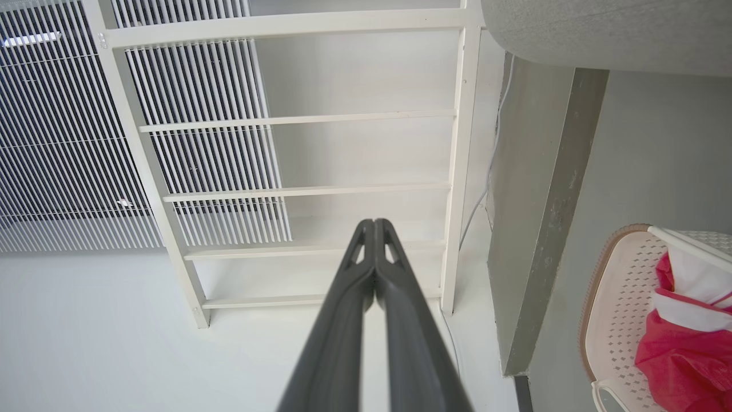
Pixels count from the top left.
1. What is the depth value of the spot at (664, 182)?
The camera sees the spot at (664, 182) at a depth of 43.5 cm.
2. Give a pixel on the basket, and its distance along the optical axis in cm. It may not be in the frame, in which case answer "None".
(617, 297), 42.8 cm
